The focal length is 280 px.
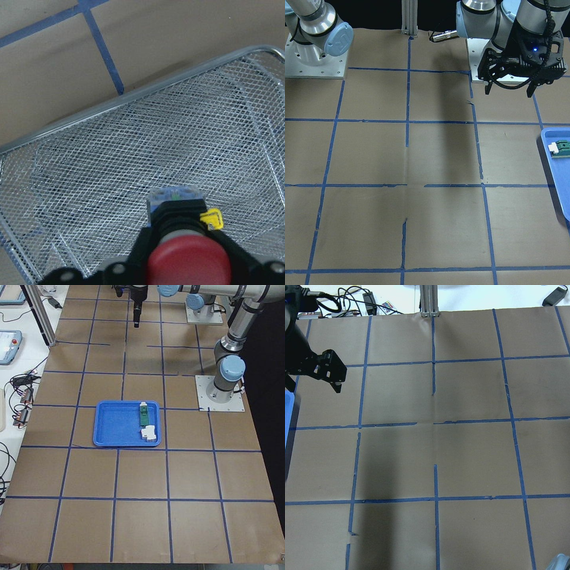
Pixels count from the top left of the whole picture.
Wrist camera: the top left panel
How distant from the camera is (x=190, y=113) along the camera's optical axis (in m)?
0.35

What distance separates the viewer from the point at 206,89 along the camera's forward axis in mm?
345

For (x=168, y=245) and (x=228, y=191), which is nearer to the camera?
(x=168, y=245)

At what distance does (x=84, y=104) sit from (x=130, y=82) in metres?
0.07

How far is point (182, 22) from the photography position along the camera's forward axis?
1.097ft

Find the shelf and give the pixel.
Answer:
(255, 118)

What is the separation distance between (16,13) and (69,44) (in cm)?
6.9

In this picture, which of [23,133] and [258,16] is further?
[23,133]

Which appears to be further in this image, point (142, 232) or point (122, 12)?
point (122, 12)

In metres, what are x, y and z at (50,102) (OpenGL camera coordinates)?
(-0.116, 0.050, -0.359)

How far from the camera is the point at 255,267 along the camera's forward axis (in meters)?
0.11

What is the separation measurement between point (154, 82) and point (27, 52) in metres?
0.16

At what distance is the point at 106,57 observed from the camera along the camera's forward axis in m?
0.34

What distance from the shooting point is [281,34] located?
0.34m

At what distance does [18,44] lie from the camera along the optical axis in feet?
1.13

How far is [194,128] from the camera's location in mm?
354

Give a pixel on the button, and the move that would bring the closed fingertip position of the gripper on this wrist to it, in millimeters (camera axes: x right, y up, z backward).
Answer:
(188, 261), offset (-1, 4, 36)

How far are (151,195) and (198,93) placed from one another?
186 millimetres

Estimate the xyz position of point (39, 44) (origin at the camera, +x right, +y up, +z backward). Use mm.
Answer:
(-125, 119, -343)
